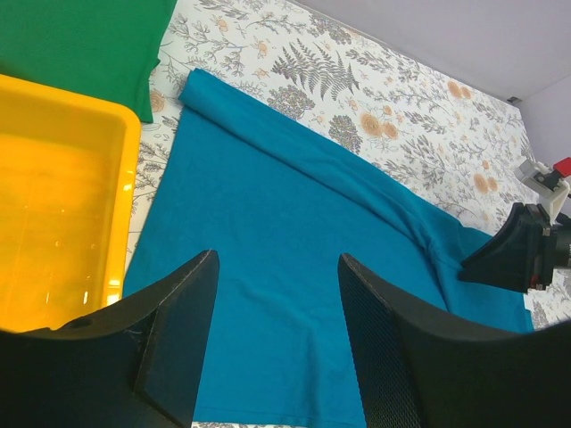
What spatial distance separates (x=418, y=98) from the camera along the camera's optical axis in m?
0.614

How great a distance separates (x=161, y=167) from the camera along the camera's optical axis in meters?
0.342

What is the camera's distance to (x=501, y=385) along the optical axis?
4.4 cm

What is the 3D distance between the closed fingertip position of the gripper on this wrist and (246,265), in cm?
20.8

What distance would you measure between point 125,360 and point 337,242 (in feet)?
1.213

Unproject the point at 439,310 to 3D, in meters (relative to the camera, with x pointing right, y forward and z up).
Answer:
(0.039, 0.085, -0.023)

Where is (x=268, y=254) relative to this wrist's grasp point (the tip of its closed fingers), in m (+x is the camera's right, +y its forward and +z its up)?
(-0.010, 0.219, -0.021)

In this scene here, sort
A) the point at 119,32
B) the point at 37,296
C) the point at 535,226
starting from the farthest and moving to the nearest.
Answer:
1. the point at 535,226
2. the point at 119,32
3. the point at 37,296

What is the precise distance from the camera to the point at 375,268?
0.437 m

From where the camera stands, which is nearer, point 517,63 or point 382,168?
point 382,168

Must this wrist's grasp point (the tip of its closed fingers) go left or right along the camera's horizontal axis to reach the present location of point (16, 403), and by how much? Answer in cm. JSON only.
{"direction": "left", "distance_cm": 3.1}

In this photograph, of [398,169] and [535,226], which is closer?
[535,226]

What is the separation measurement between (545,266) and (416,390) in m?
0.464

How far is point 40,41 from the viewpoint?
11.72 inches

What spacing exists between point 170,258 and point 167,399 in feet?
0.797

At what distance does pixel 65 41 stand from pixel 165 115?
0.104 meters

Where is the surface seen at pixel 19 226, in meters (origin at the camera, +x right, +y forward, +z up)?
(-0.201, 0.267, -0.008)

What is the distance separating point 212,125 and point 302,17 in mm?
269

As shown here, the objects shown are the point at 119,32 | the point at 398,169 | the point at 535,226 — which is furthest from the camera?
the point at 398,169

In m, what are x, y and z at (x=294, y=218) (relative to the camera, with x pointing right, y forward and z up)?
(0.019, 0.400, -0.001)

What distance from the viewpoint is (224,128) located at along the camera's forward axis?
0.389 m

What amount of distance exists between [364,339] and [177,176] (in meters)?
0.285

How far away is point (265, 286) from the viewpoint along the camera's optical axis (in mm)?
355

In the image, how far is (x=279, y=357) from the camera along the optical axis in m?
0.339

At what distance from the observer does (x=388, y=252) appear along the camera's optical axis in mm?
456

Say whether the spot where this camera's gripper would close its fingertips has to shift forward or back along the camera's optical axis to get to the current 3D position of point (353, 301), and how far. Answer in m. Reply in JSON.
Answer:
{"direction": "back", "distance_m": 0.034}

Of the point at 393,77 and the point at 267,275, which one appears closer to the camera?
the point at 267,275
